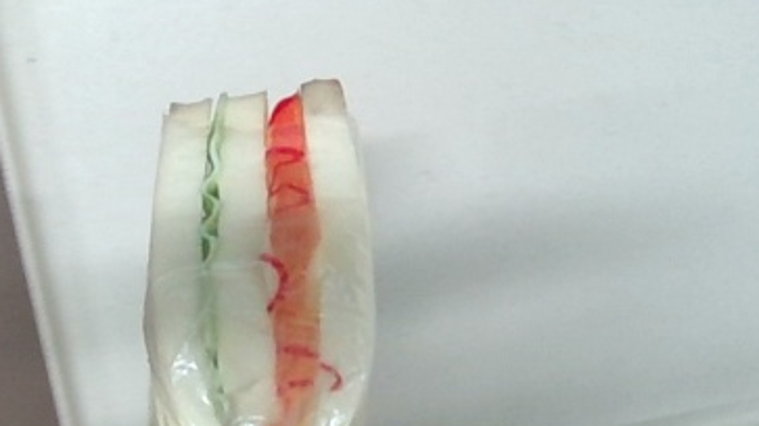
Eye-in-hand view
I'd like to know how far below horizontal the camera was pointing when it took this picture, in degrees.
76
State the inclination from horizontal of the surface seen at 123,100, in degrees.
0
